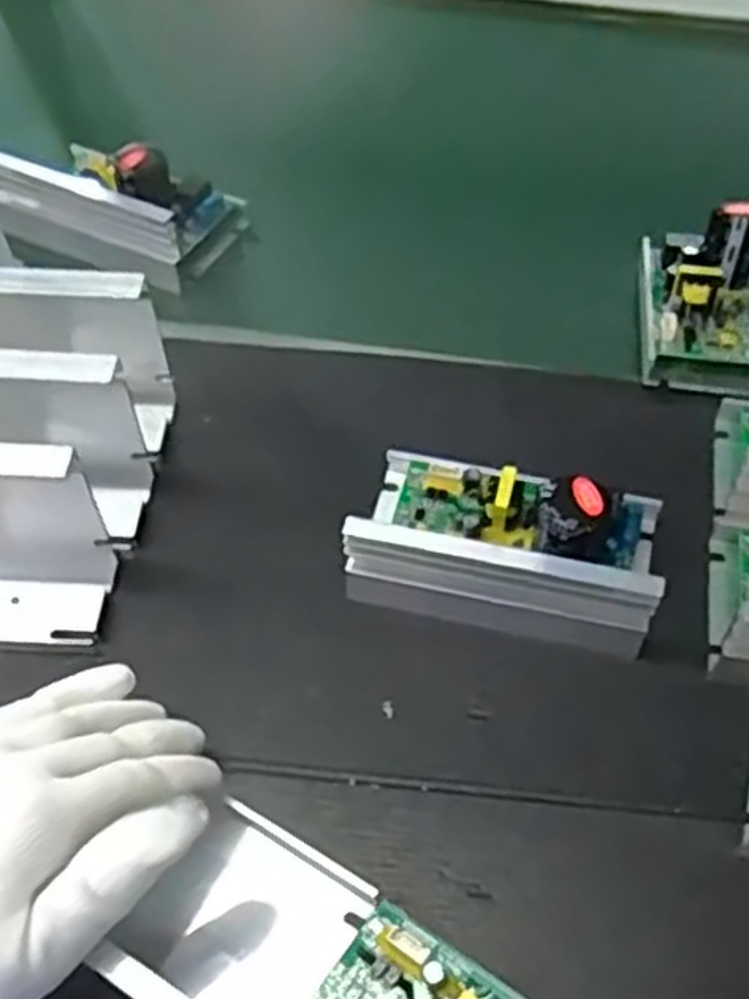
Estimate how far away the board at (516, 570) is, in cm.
42.0
